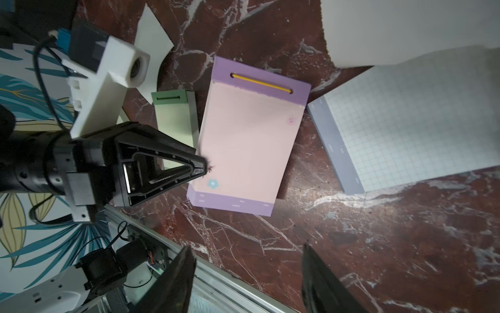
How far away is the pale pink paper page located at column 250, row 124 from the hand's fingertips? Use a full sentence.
The pale pink paper page located at column 250, row 124 is located 0.115 meters from the end effector's fingertips.
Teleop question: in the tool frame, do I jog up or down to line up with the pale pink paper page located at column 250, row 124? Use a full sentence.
For pointing at the pale pink paper page located at column 250, row 124, the required vertical shift in the end effector's frame is up.
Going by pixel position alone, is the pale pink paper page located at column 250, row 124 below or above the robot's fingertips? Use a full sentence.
In the picture, the pale pink paper page located at column 250, row 124 is above the robot's fingertips.
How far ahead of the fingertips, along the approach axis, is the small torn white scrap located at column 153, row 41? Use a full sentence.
The remaining forward travel before the fingers are even with the small torn white scrap located at column 153, row 41 is 0.273 meters.
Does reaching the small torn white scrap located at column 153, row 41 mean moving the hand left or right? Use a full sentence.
For alignment with the small torn white scrap located at column 153, row 41, the direction of travel is left.
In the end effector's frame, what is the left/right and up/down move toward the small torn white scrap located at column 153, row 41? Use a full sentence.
In the end effector's frame, pointing the fingers straight at the small torn white scrap located at column 153, row 41 calls for a shift of 0.155 meters to the left and 0.113 meters up.
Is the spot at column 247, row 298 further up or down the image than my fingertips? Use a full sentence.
The spot at column 247, row 298 is further down in the image.
